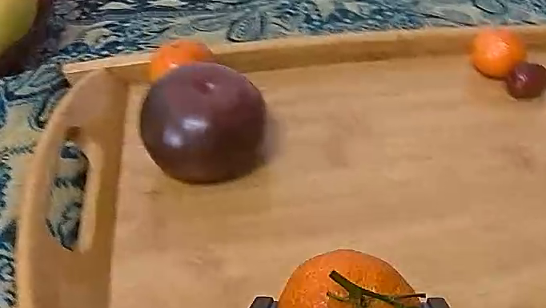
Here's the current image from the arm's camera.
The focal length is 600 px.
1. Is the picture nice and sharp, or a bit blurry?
It is a bit soft and blurry, though the objects are still easy to make out.
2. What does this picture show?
A gripper is at an orange fruit with a green stem, over a wooden tray that also holds dark purple and other orange fruits, on a patterned blue cloth.
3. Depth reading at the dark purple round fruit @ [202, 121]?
277 mm
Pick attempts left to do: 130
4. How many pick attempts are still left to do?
There are 130 pick attempts left to do.
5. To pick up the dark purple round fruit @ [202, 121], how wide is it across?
64 mm
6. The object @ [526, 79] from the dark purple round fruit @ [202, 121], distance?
203 mm
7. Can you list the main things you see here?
Wooden tray, orange fruits, dark purple round fruits, patterned cloth, gripper tips
